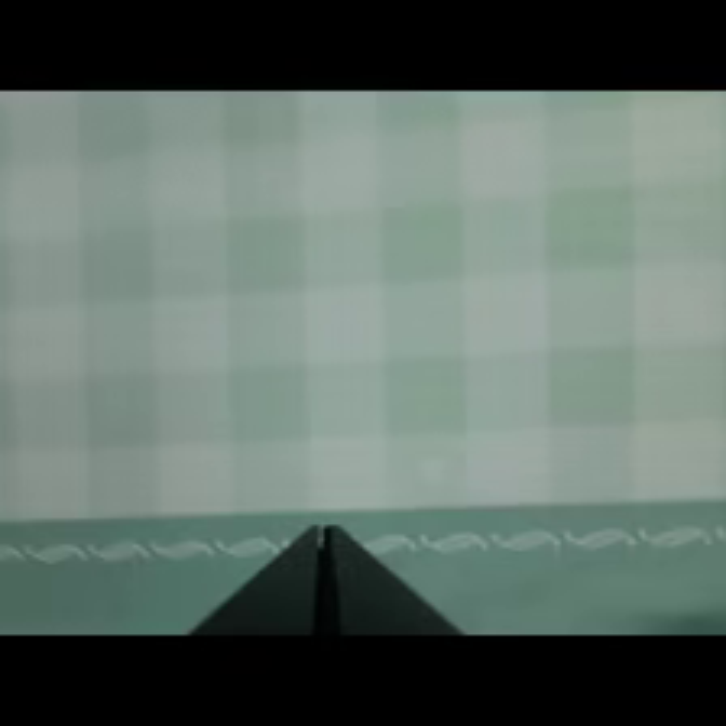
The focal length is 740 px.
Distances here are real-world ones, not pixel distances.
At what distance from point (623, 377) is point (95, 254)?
27.8 centimetres

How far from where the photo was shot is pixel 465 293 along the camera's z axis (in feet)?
1.22

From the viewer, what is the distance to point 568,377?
36.7cm

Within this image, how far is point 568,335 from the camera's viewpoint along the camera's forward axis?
1.201ft

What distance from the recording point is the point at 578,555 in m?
0.37

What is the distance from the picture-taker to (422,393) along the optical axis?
14.78 inches

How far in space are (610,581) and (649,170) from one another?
20.1 cm

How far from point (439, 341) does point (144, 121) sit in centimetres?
19.5

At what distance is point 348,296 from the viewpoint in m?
0.38

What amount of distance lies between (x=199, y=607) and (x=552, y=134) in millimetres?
300

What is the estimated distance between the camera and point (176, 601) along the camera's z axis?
396mm

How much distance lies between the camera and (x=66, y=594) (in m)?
0.40

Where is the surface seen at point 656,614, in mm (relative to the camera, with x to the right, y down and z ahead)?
(168, 103, 368)

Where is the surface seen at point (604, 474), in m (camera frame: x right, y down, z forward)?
(0.143, 0.035, 0.367)

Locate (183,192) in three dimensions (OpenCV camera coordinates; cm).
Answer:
(-6.9, -11.1, 39.1)

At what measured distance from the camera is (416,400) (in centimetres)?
37.6

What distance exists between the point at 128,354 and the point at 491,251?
195 millimetres

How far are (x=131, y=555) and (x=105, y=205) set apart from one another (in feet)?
0.61
